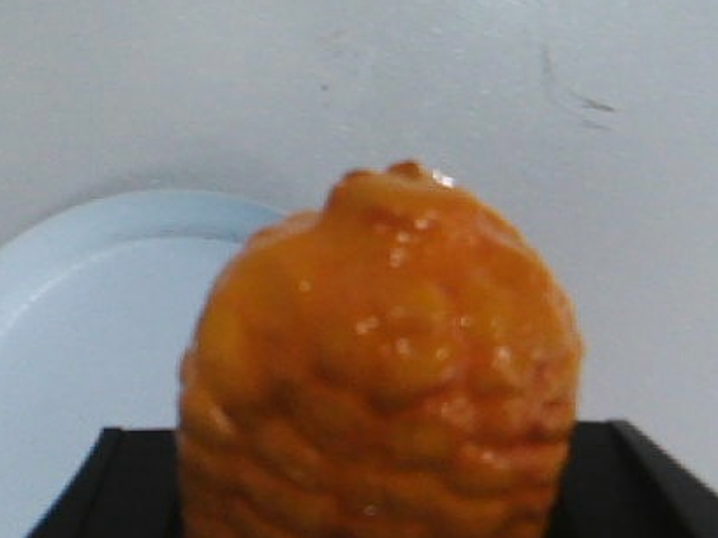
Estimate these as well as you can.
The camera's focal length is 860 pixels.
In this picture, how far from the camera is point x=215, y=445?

Close to 92 mm.

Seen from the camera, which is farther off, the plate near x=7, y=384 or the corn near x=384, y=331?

I'd go with the plate.

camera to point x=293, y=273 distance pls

Close to 90 mm.

